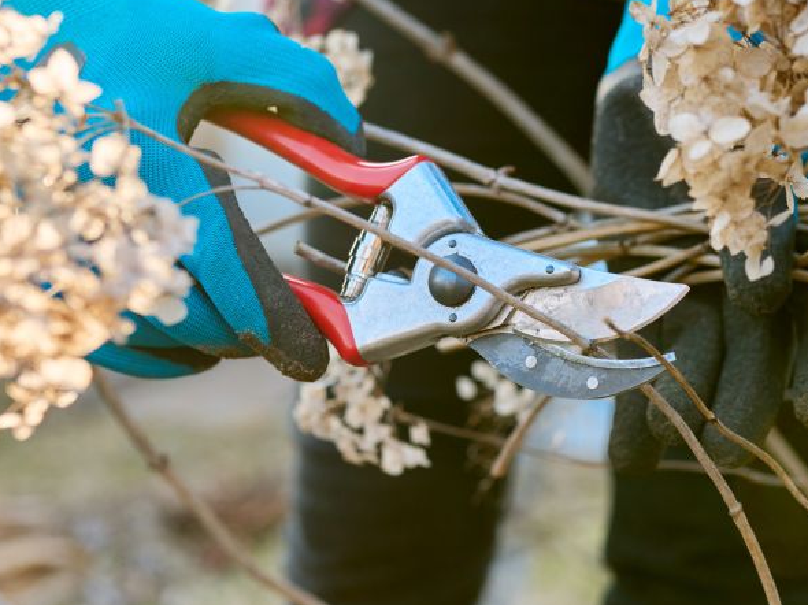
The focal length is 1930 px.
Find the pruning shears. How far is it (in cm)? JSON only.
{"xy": [451, 293], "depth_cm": 61.5}
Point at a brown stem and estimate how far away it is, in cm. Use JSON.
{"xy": [432, 49], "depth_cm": 82.4}
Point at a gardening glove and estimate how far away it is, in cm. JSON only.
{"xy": [727, 315], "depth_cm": 62.8}
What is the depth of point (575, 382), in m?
0.598
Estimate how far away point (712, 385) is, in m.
0.626
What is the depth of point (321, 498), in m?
0.950
